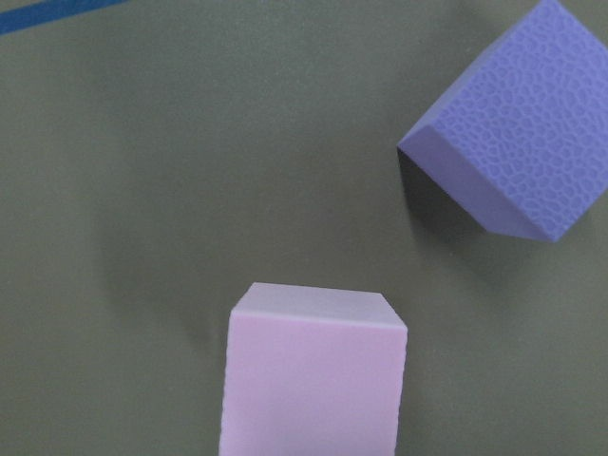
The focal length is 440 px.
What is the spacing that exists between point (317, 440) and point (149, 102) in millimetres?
167

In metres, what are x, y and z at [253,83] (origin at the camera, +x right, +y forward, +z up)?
(-0.024, 0.210, 0.069)

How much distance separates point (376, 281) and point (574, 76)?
0.117m

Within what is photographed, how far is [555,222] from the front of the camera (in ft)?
0.495

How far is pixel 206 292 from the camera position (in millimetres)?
215

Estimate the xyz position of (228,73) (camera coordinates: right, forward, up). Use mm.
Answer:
(-36, 210, 73)

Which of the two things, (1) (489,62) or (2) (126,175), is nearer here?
(1) (489,62)

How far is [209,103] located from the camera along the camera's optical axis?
21.1 centimetres

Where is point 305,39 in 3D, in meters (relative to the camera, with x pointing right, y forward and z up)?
(0.001, 0.209, 0.089)

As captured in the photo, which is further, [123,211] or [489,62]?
[123,211]

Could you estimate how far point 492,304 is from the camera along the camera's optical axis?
0.215m

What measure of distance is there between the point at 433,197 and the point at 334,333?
0.310 feet

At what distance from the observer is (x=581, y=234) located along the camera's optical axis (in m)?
0.213

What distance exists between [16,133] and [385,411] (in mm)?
209

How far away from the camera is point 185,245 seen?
0.703ft

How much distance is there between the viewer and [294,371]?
0.152 m

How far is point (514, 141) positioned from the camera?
14.9 centimetres

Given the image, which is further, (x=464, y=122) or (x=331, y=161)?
(x=331, y=161)

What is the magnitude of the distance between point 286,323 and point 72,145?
14.2 cm

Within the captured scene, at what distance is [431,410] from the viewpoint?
0.218 m

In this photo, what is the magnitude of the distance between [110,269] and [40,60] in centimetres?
10.6
